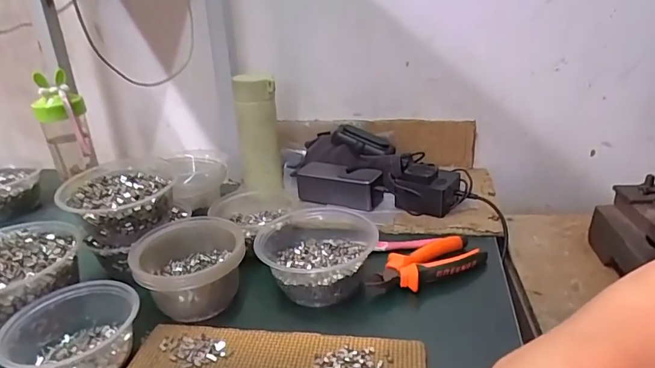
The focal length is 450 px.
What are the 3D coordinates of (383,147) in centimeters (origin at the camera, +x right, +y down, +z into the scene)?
(9.1, -6.0, 73.0)

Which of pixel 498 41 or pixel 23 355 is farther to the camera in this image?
pixel 498 41

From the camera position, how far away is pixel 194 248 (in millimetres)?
528

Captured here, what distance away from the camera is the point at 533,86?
0.719 m

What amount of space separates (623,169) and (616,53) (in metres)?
0.189

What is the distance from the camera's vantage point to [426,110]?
82.2cm

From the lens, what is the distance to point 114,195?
51.5 centimetres

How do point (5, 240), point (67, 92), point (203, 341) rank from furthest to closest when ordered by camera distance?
1. point (67, 92)
2. point (5, 240)
3. point (203, 341)

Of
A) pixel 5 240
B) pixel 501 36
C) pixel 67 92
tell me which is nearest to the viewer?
pixel 5 240

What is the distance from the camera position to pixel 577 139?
2.431 feet

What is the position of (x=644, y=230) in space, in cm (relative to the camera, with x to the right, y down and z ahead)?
(35.1, 5.1, 49.6)

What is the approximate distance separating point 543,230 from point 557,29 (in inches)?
10.88

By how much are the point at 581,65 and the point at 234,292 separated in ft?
1.915

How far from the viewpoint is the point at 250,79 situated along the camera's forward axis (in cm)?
65.9

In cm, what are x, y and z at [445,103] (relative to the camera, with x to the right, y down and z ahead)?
(20.9, -14.3, 79.2)

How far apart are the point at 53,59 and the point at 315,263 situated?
2.011 feet

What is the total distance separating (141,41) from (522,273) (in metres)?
0.760

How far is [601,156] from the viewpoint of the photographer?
2.371 feet

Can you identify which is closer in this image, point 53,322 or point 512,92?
point 53,322

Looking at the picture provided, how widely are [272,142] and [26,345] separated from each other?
16.16 inches

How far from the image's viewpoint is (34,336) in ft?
1.487

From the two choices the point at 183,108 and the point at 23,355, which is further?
the point at 183,108

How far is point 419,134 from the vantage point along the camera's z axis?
0.780 meters
